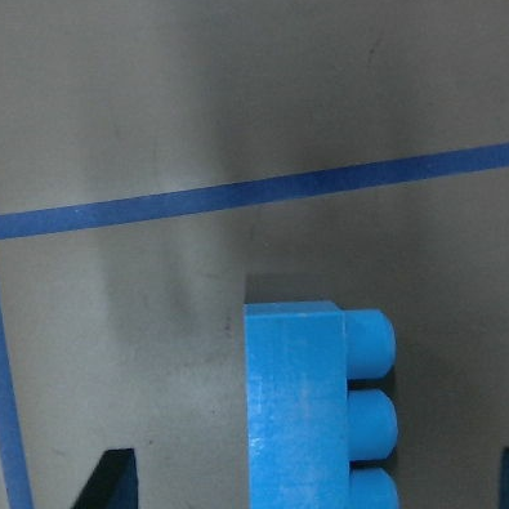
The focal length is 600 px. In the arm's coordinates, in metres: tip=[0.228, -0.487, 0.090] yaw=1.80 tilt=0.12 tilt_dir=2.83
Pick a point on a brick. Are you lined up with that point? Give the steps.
Brick: at (312, 427)
Spot straight below the gripper: (302, 401)
Gap right in the picture: about 0.003 m
Gap up in the picture: about -0.010 m
Picture right, in the arm's axes = (cos(yaw), sin(yaw)) = (cos(1.80), sin(1.80)) = (-0.227, 0.974)
Picture up, in the arm's axes = (-sin(yaw), cos(yaw)) = (-0.974, -0.227)
Move = gap right * picture right + gap up * picture up = 0.003 * (-0.227, 0.974) + (-0.010) * (-0.974, -0.227) = (0.009, 0.005) m
Target = tip + move = (0.228, -0.487) + (0.009, 0.005) = (0.237, -0.482) m
Distance to move = sqrt(0.009^2 + 0.005^2) = 0.010 m
Lined up (within 0.02 m)? 0.010 < 0.02, so yes
